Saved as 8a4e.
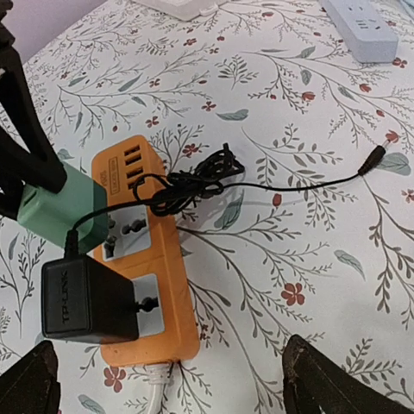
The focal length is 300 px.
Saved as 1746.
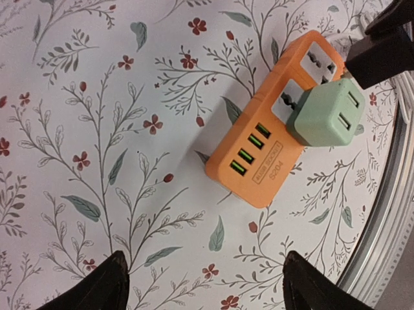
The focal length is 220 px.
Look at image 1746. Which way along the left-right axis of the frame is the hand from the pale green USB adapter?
left
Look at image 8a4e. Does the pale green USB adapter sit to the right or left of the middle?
left
